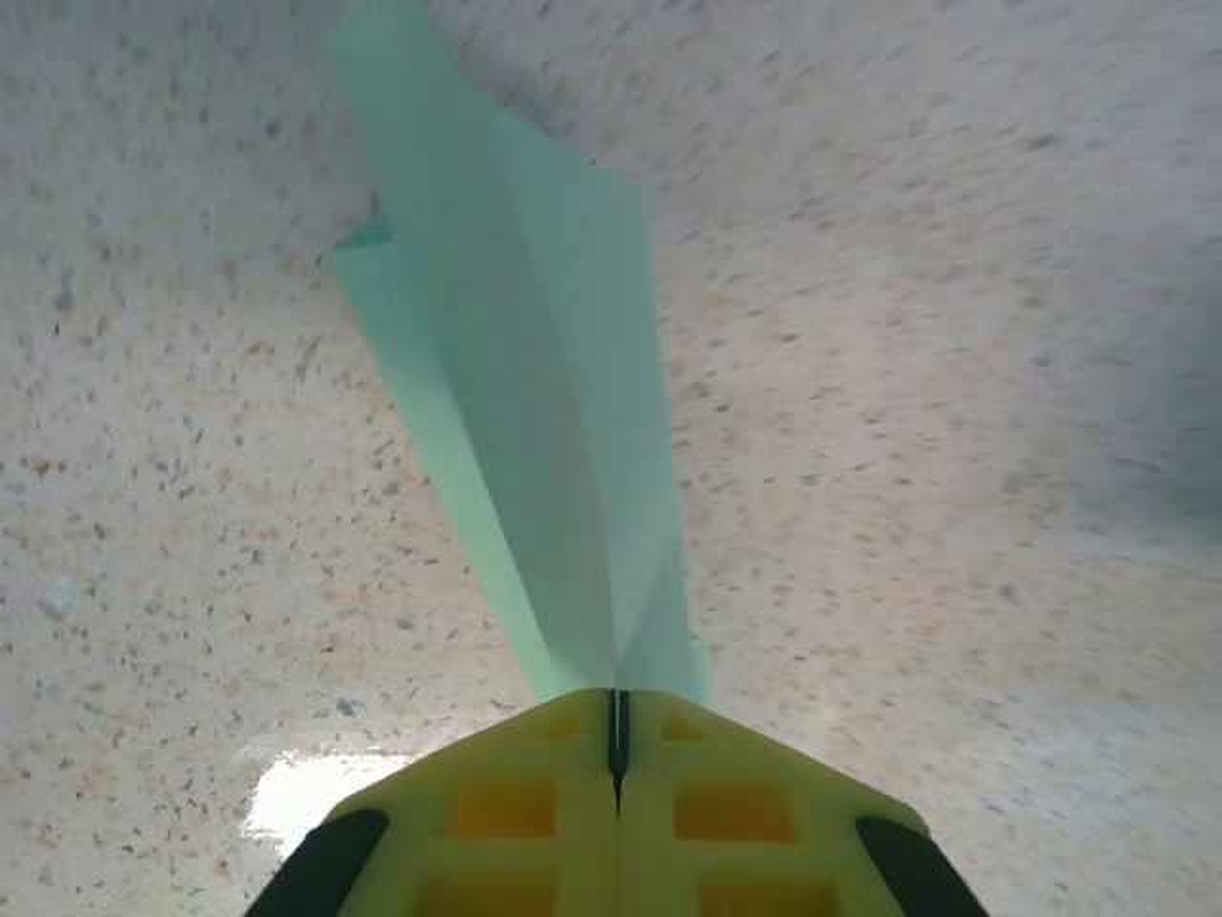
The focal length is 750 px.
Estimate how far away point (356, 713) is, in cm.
19.2
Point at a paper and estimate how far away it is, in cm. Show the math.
Location: (499, 285)
Edge pixels: (383, 369), (656, 333)
Apparent size = sqrt((656 - 383)^2 + (369 - 333)^2) = 275 px
True size: about 7.0 cm
Depth = focal length * true size / apparent size = 750 * 7.0 / 275 = 19.1 cm
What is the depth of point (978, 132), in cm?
20.3
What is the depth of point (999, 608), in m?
0.219
